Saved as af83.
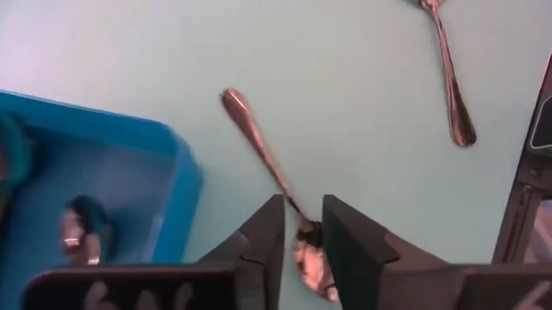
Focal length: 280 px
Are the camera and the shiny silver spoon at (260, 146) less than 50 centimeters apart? yes
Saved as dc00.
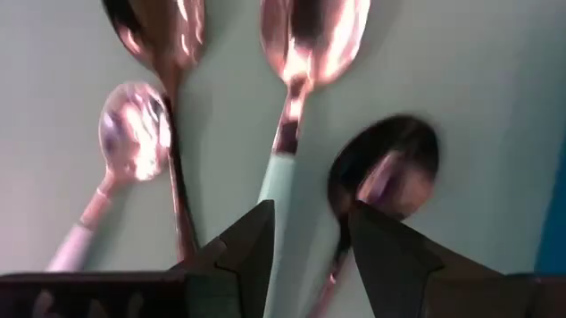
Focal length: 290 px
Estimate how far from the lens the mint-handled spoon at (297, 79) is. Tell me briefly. Looks like 11.7 centimeters.
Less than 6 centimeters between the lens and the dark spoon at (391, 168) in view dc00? no
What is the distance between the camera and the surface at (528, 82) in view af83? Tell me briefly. Close to 21.7 centimeters.
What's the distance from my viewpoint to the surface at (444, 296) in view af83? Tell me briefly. Looks like 3.7 centimeters.
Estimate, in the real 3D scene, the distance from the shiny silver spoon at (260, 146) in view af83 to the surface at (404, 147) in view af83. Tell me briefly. Looks like 10.9 centimeters.
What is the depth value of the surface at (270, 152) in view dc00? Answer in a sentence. I'd estimate 12.7 centimeters.
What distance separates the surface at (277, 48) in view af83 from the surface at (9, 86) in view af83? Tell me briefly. 23.1 centimeters
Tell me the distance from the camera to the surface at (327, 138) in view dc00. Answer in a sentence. It's about 12.4 centimeters away.
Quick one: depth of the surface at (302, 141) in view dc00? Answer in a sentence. The depth is 12.5 centimeters.
